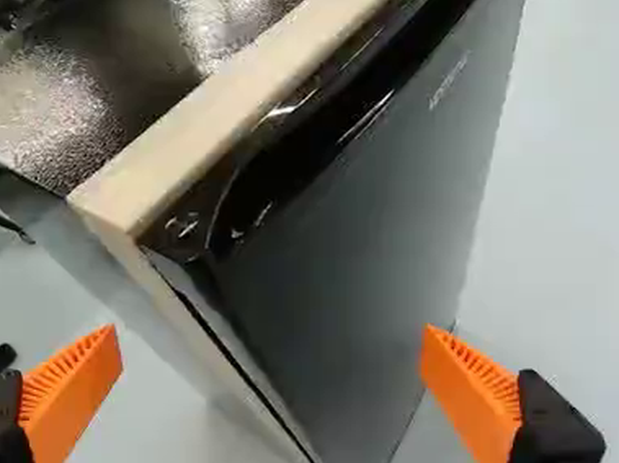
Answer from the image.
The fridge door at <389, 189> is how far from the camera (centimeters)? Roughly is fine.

27 cm

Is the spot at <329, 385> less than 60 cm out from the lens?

yes

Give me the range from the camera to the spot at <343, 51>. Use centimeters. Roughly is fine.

22 cm

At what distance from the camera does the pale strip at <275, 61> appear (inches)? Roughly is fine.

9 in

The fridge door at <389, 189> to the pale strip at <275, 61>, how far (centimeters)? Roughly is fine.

11 cm

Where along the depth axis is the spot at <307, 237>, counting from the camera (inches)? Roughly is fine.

8 in

